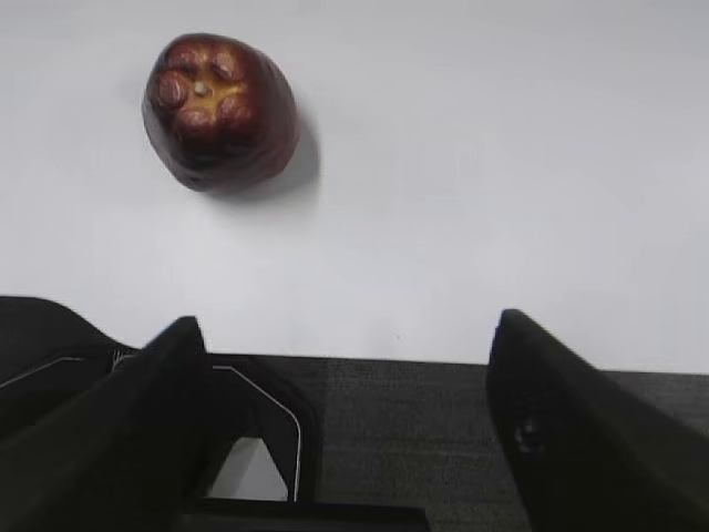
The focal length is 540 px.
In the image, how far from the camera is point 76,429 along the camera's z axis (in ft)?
0.25

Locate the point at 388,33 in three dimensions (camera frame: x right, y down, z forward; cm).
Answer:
(1.7, -11.6, 29.9)

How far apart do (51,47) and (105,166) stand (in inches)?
2.97

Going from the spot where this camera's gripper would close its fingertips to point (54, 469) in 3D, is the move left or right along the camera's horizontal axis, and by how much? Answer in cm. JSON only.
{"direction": "left", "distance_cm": 3.6}

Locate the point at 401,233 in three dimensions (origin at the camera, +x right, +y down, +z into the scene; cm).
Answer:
(2.3, -0.7, 28.6)

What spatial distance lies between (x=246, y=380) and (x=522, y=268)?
1.911 feet

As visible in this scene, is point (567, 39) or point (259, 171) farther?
point (567, 39)

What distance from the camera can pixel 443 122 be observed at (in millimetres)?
293

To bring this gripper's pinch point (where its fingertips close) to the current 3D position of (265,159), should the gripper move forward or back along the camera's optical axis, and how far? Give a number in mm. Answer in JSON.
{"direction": "forward", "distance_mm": 123}

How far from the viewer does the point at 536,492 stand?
0.10m

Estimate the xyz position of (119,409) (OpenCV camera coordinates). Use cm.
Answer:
(-3.6, 2.5, 8.2)

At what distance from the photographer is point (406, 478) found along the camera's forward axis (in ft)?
2.71

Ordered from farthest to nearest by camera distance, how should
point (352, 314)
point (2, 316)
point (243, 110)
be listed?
point (2, 316)
point (352, 314)
point (243, 110)

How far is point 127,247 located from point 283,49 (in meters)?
0.14

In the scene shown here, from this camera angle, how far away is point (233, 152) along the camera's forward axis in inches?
9.03

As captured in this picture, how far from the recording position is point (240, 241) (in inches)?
11.31

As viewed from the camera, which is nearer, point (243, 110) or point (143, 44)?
point (243, 110)

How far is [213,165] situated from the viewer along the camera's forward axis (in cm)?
23.4

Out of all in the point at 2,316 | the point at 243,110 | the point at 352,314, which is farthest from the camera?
the point at 2,316

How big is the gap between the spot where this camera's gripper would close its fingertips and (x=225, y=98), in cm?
14.0

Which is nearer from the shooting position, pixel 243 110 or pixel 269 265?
pixel 243 110

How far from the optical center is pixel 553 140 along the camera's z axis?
0.29 metres

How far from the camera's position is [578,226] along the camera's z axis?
0.28 metres

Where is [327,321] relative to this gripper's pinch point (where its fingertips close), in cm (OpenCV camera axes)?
(-1.4, 1.4, 16.0)

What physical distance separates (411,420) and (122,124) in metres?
0.66

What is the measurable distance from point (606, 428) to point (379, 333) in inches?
8.10

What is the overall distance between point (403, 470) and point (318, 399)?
16.6cm
